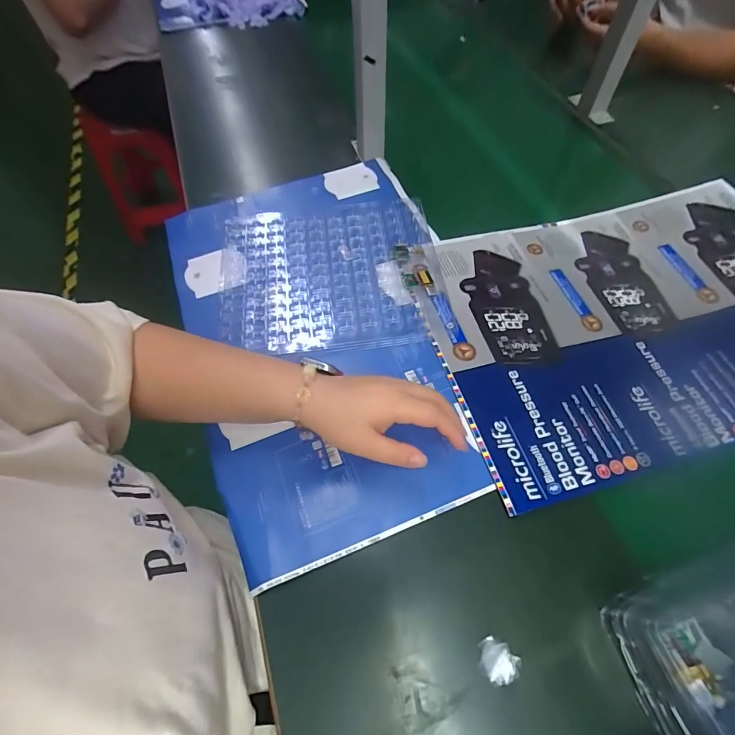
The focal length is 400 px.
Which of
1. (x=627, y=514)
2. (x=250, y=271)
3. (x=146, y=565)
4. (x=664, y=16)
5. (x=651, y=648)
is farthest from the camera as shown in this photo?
(x=664, y=16)

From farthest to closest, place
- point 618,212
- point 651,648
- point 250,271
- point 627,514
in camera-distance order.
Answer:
point 618,212
point 250,271
point 627,514
point 651,648

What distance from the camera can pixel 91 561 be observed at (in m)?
0.210

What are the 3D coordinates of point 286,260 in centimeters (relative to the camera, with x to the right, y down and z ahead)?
(-11.2, -14.8, 55.7)

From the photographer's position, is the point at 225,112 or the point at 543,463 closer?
the point at 543,463

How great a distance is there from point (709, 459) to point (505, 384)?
0.224 m

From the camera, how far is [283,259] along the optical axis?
1.829 ft

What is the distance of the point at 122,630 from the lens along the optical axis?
21.0cm

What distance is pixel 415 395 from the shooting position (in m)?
0.351

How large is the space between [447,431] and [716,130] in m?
1.332

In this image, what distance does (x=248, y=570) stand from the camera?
36.9 cm

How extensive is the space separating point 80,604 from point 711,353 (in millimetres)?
662

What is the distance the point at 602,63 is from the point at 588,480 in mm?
716

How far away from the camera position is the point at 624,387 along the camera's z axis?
1.529ft

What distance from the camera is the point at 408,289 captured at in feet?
1.722

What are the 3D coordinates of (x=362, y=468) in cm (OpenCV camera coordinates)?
(-0.5, 10.4, 41.4)

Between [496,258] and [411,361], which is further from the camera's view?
[496,258]

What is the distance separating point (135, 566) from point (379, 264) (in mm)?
443

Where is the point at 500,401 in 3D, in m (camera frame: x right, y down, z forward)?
(0.148, 0.037, 0.445)

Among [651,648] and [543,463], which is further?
[543,463]

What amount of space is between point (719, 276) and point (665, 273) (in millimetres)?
70

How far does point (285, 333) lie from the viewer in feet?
1.622

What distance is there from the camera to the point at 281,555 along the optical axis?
14.61 inches
